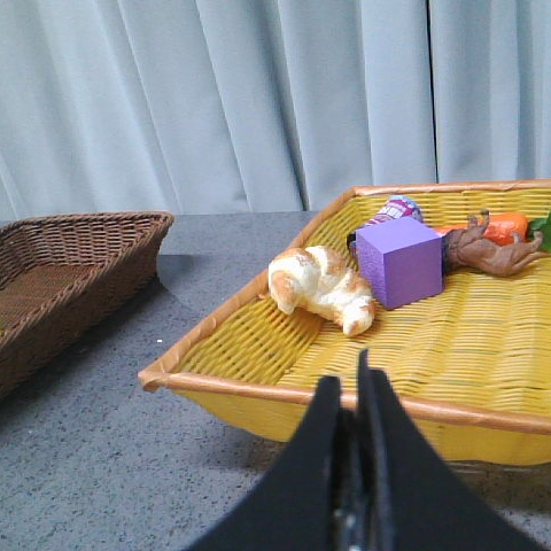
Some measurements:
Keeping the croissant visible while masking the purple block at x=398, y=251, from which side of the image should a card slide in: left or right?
right
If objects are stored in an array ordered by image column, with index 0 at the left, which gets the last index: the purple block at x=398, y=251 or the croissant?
the purple block
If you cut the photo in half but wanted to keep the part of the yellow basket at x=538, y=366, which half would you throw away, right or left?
left
